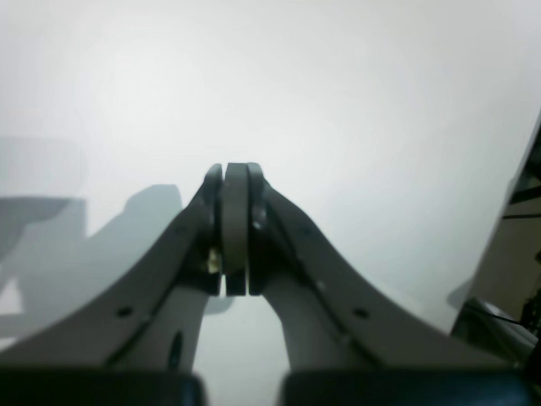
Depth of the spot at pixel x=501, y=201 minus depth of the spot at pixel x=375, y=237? 0.100 metres
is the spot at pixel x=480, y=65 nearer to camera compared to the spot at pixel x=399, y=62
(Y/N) N
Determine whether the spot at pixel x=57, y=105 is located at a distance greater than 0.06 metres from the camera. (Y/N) Y
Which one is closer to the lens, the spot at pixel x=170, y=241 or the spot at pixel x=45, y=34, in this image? the spot at pixel x=170, y=241
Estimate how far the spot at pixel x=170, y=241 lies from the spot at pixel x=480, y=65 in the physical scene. 0.364 metres
